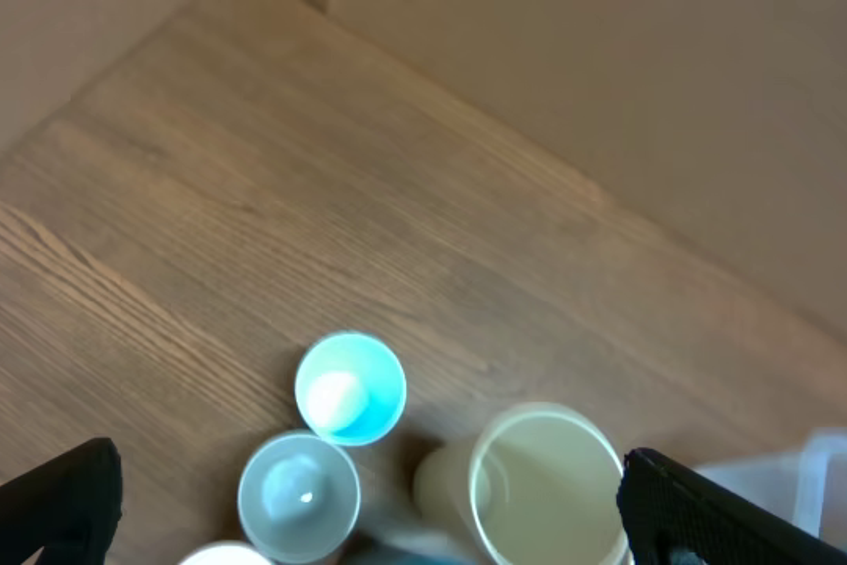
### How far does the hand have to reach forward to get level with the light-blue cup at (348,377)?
0.263 m.

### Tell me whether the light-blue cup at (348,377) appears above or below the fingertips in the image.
Above.

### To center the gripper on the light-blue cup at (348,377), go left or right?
Left.

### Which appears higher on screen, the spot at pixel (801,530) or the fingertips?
The fingertips.

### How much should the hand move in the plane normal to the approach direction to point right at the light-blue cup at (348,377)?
Left by 0.020 m; down by 0.174 m.

